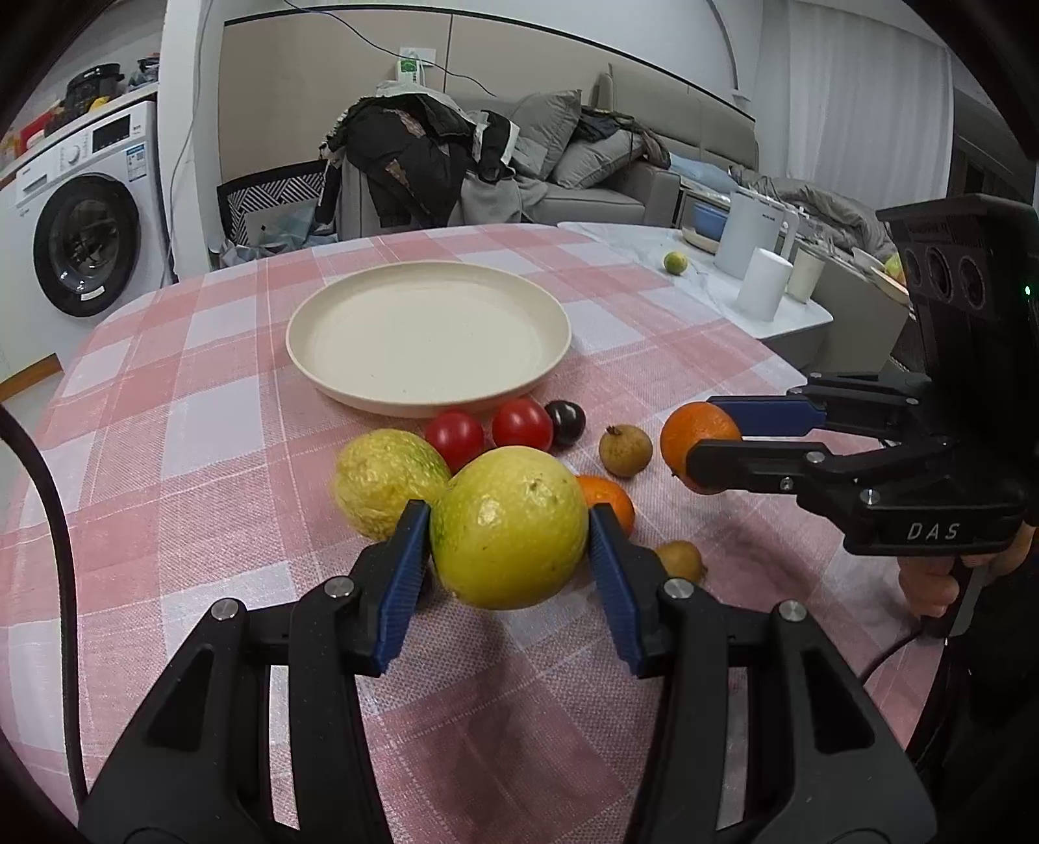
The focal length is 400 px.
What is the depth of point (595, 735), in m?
0.106
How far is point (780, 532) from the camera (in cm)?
18.0
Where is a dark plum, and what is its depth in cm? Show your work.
Pixel: (565, 422)
Opposite edges: (562, 400), (572, 445)
Size in pixels = √((572 − 562)² + (445 − 400)²) = 46 px
Actual size ≈ 2.5 cm
Distance = focal length × actual size ÷ size in pixels = 400 × 2.5 ÷ 46 = 21.7 cm
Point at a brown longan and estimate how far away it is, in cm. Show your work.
Pixel: (625, 450)
Opposite edges: (625, 424), (625, 479)
Size in pixels = 479 − 424 = 55 px
Actual size ≈ 2.8 cm
Distance = focal length × actual size ÷ size in pixels = 400 × 2.8 ÷ 55 = 20.4 cm
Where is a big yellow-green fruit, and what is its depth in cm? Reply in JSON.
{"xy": [510, 526], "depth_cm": 10.0}
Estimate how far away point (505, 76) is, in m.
1.450
